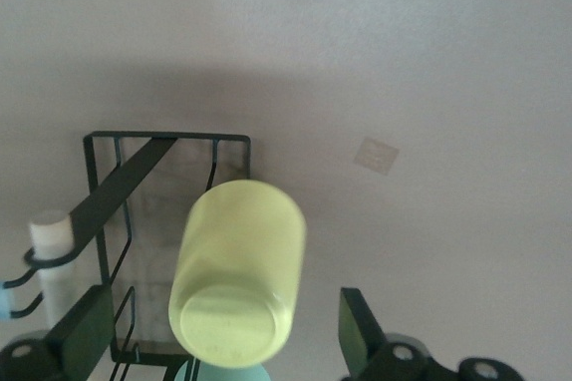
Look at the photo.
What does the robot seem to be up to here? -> It seems to be reaching toward a cup on a black wire rack, perhaps to take it off.
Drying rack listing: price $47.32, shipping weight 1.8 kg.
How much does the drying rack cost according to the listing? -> $47.32
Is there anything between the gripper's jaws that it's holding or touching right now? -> Nothing, as far as can be seen
Measure how far the yellow cup @ (235, 277) is from the gripper's fingertips. -> 1.4 centimeters
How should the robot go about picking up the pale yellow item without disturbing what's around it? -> Grip it gently around its sides and lift it clear of the black wire frame before moving it away.
